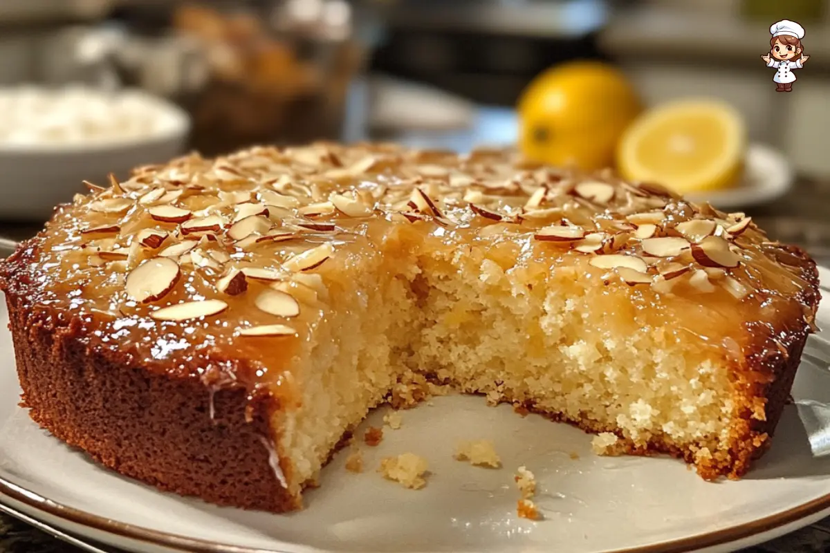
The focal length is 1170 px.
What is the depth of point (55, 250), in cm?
38.5
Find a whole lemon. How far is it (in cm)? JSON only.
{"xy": [576, 115], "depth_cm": 59.0}
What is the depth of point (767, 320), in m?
0.370
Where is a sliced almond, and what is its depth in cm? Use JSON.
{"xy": [190, 310], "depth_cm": 35.7}
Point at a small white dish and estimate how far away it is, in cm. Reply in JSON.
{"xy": [754, 182], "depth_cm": 56.3}
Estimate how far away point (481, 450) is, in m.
0.373
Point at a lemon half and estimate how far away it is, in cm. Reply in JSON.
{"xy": [685, 146], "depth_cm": 55.8}
